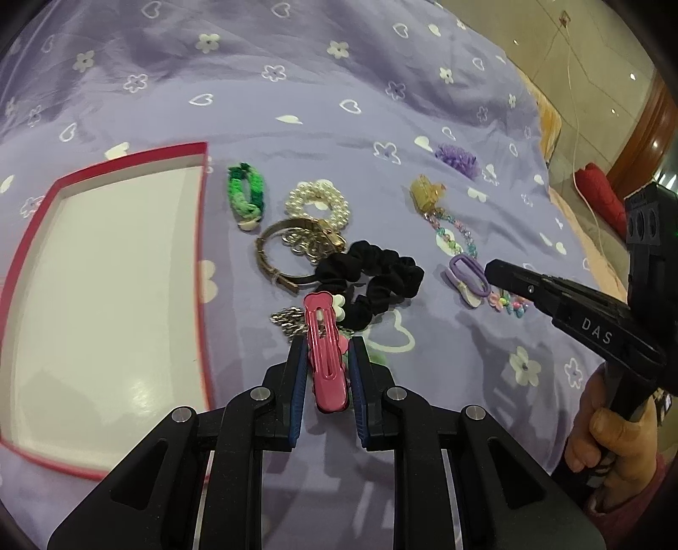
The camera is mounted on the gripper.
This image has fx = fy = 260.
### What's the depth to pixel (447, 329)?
I'd say 18.7 cm.

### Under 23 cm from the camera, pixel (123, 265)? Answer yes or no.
yes

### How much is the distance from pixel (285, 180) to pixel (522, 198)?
Approximately 61.3 cm.

